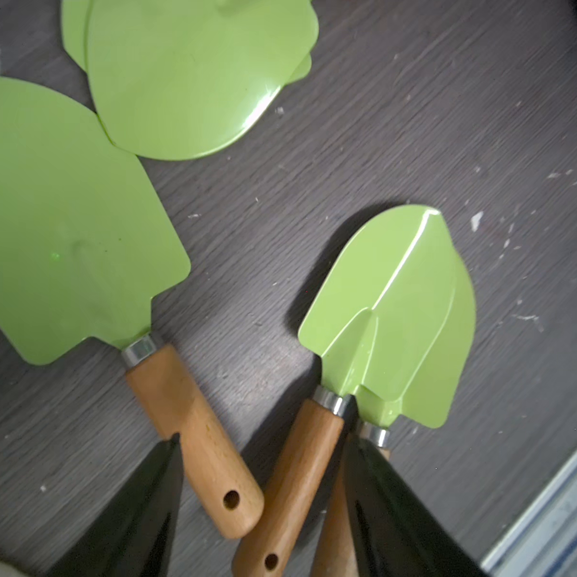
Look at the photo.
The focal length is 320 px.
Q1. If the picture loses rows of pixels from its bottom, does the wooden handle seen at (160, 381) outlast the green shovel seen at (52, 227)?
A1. no

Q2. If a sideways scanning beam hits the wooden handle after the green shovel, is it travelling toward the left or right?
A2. right

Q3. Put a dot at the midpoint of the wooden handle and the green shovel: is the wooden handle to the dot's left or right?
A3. right

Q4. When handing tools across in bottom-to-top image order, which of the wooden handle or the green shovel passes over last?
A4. the green shovel

